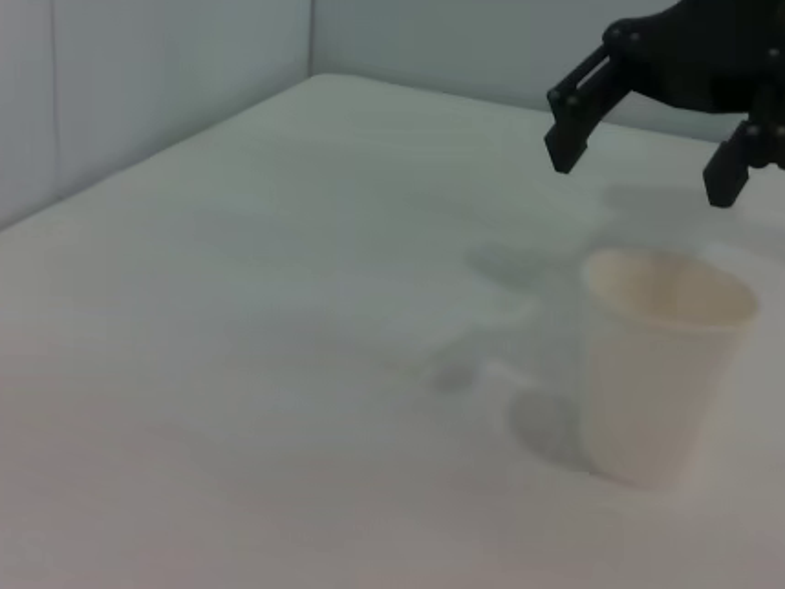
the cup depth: 439 mm
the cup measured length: 96 mm
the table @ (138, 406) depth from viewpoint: 486 mm
